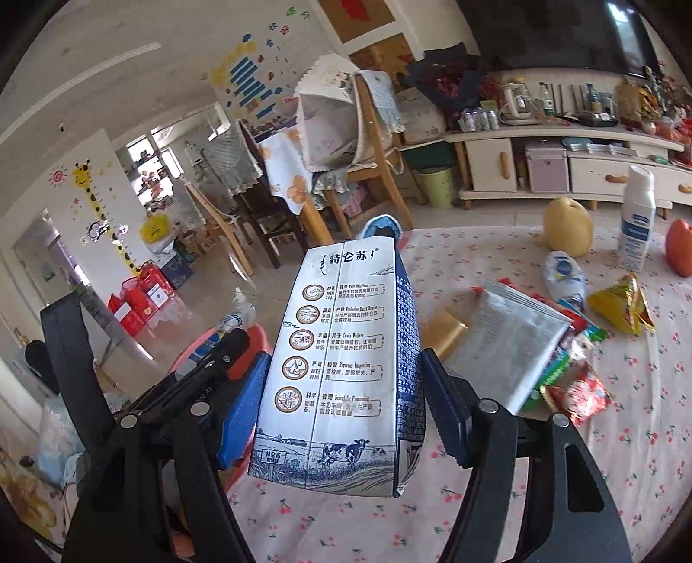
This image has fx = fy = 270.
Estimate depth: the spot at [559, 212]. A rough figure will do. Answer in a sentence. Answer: I'd say 26 cm.
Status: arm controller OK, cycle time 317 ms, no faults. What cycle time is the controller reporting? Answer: 317 ms
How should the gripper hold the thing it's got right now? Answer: Squeeze its sides gently so the cardboard doesn't crush.
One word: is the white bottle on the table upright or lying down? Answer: Upright
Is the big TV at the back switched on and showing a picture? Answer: No, screen's dark.
